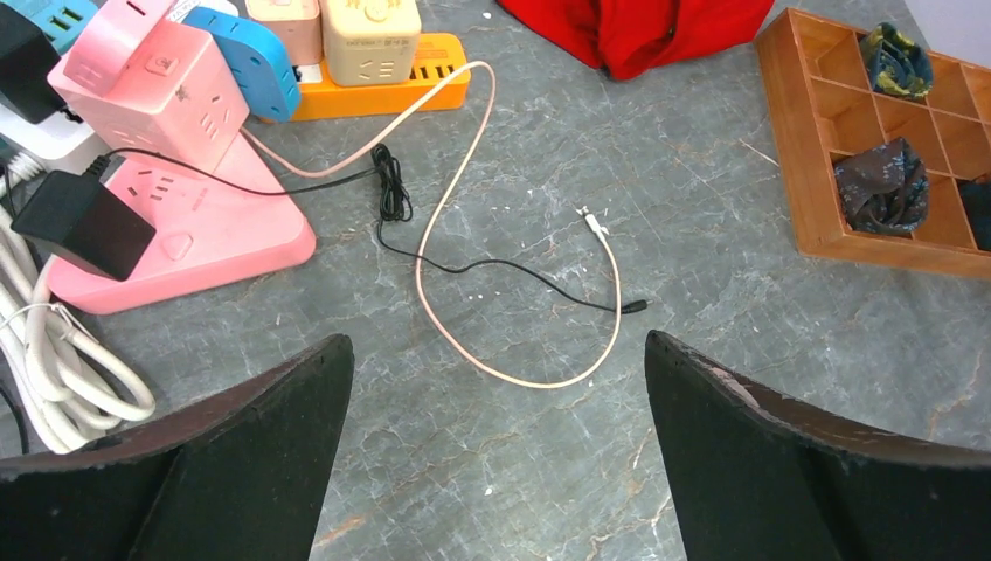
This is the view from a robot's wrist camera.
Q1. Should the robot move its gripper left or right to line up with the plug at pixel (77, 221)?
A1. left

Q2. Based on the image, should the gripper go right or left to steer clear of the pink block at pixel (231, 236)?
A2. right

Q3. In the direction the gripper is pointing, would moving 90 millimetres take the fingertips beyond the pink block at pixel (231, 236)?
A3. no

